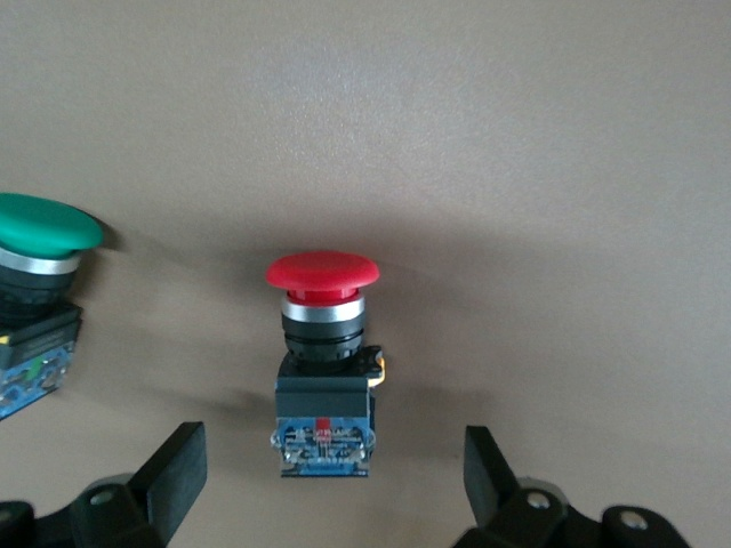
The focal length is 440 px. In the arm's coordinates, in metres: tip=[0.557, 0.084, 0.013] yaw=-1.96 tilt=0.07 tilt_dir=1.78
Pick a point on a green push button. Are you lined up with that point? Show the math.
Green push button: pixel (35, 268)
Spot straight below the gripper: (339, 436)
Offset right in the picture: about -0.102 m
Offset up in the picture: about 0.064 m
Picture right, in the arm's axes = (cos(yaw), sin(yaw)) = (cos(-1.96), sin(-1.96)) = (-0.379, -0.925)
Picture up, in the arm's axes = (-sin(yaw), cos(yaw)) = (0.925, -0.379)
Move = offset right * picture right + offset up * picture up = -0.102 * (-0.379, -0.925) + 0.064 * (0.925, -0.379) = (0.098, 0.070) m
Goal = tip + move = (0.557, 0.084) + (0.098, 0.070) = (0.655, 0.154) m
Length of the move = sqrt(0.098^2 + 0.070^2) = 0.120 m
Lined up (within 0.02 m)? 0.120 >= 0.02, so no
